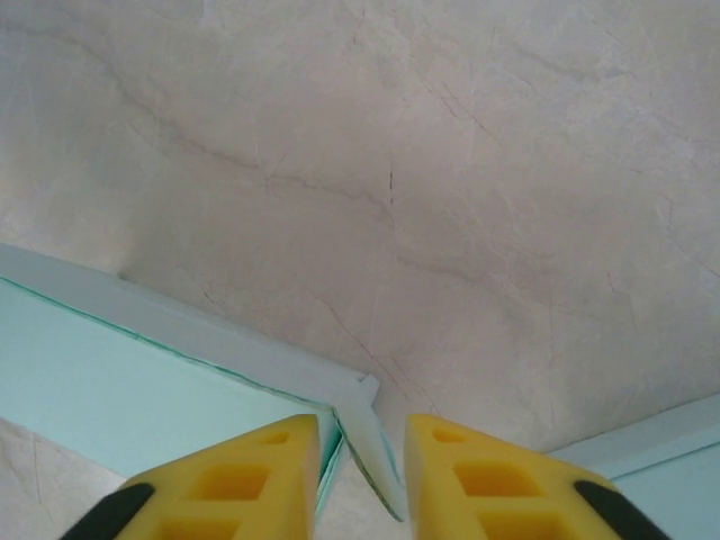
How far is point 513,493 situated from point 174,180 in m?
0.238

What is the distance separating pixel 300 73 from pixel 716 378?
265 mm

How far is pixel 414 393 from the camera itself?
0.707 ft

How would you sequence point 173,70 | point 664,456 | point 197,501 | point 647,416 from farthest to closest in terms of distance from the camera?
point 173,70 > point 647,416 > point 664,456 > point 197,501

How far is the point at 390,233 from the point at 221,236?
9.2cm

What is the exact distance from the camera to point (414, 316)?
0.731ft

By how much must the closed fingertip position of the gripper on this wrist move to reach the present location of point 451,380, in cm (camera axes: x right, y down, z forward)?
(4.6, 1.8, 12.2)

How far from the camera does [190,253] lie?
0.788ft

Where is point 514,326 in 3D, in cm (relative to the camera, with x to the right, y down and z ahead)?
(7.9, 2.7, 21.7)

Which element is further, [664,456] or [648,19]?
[648,19]

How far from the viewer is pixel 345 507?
0.681 ft

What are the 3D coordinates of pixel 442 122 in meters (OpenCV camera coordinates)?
(0.048, -0.082, 0.242)

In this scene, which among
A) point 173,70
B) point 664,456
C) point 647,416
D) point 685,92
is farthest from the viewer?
point 173,70

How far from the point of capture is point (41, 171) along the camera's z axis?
0.850ft

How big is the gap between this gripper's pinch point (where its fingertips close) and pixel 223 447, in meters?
0.030

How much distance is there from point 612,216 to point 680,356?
7.4cm

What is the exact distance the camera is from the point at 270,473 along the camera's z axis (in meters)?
0.069

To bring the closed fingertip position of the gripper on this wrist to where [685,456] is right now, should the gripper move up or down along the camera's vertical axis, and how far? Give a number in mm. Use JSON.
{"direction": "down", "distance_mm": 34}

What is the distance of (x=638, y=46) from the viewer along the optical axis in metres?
0.241

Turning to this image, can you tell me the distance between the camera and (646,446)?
0.550ft

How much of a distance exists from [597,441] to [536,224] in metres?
0.106

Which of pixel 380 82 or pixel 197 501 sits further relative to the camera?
pixel 380 82

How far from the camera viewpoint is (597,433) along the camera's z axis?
20.4cm

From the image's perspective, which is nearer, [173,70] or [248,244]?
[248,244]

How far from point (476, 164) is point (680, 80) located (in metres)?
0.119

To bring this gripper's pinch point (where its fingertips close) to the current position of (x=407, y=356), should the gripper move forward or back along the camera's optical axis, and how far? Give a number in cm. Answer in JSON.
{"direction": "forward", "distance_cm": 12.6}

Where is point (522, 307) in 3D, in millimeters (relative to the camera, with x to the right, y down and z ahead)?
(83, 18, 219)
